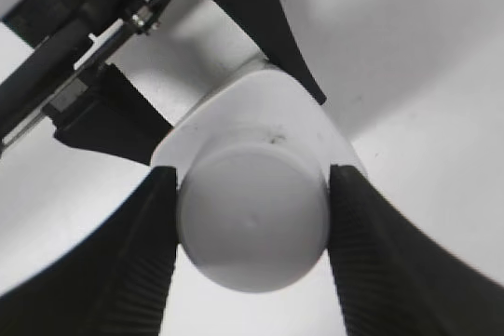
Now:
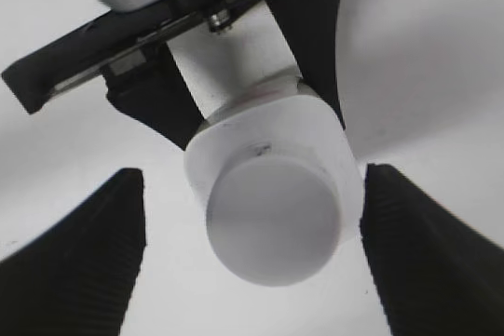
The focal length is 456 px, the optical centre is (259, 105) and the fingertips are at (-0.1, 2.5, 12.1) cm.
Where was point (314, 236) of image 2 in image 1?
[296, 232]
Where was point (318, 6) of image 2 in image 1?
out of view
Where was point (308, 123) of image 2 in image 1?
[269, 102]
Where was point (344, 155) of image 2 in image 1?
[322, 126]
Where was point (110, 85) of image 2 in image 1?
[58, 123]
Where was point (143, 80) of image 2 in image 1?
[86, 107]
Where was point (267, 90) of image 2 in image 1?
[229, 79]
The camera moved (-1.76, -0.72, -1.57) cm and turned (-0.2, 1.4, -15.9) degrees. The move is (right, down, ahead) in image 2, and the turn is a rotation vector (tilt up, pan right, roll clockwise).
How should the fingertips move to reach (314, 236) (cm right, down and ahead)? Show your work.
In image 1: (296, 232)
Lens distortion: small
Without the rotation = (296, 232) rotated by (0.2, -1.4, 15.9) degrees = (249, 234)
Shift in x = 249 - 314 = -65 px
Pixels from centre = 249 - 259 = -10 px
Depth = (focal length * move right - pixels from centre * move ahead) / shift = (456 * (-1.76) - (-10) * (-1.57)) / (-65) = (-802.56 - 15.7) / (-65) = -818.26 / (-65) = 12.6 cm
Right of the camera = (x - centre x) * depth / focal length = (314 - 259) * 12.6 / 456 = 1.5 cm
Down from the camera = (y - centre y) * depth / focal length = (236 - 105) * 12.6 / 456 = 3.6 cm
Offset = (right, down, depth) - fingertips = (1.5, 3.6, 12.6) - (-0.1, 2.5, 12.1) = (1.6, 1.1, 0.5) cm
Is that point where the fingertips would close? maybe
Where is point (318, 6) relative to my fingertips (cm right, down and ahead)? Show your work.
In image 1: out of view, so can't triangulate
Depth: about 17.5 cm
Right of the camera = (x - centre x) * depth / focal length = (318 - 259) * 17.5 / 456 = 2.3 cm
Down from the camera = (y - centre y) * depth / focal length = (6 - 105) * 17.5 / 456 = -3.8 cm
Offset = (right, down, depth) - fingertips = (2.3, -3.8, 17.5) - (-0.1, 2.5, 12.1) = (2.4, -6.3, 5.4) cm
Is that point where the fingertips would close? no
